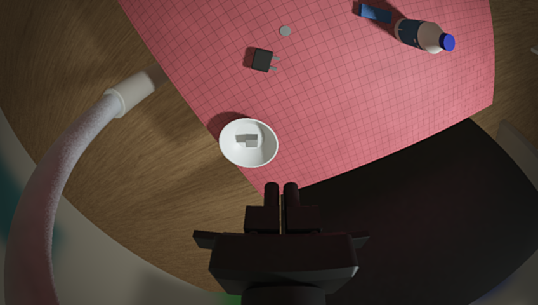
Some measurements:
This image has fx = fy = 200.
Of point <248, 132> and the charger located at <263, 60>, the lower depth value goes to the charger located at <263, 60>.
The block located at <251, 141> is at a depth of 44.8 cm.
The coin located at <284, 30> has a depth from the camera of 32.5 cm.
The bottle located at <424, 36> lies at roughly 21.7 cm from the camera.
From the viewpoint of this photo, point <368, 20> is 29.6 cm away.
